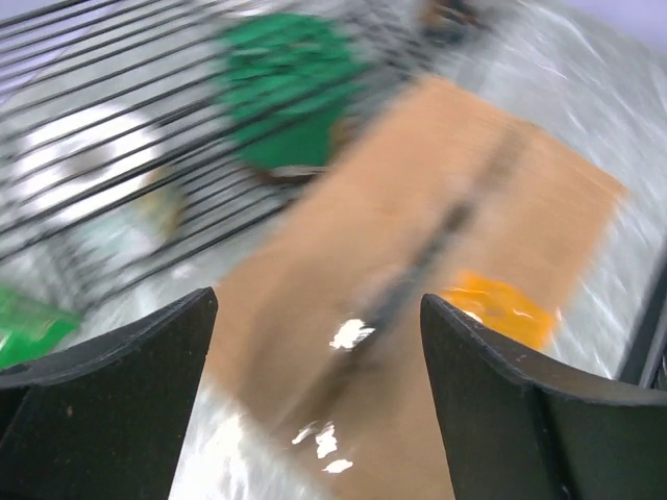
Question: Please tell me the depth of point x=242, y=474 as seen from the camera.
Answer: roughly 348 mm

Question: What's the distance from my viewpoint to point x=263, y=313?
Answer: roughly 217 mm

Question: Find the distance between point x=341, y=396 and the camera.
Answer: roughly 203 mm

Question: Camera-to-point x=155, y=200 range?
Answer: roughly 343 mm

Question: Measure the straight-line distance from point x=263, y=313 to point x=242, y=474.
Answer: roughly 210 mm

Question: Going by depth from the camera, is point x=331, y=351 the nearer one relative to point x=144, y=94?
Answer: yep

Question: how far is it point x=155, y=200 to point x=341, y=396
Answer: roughly 237 mm

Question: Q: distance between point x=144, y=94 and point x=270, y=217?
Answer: roughly 213 mm

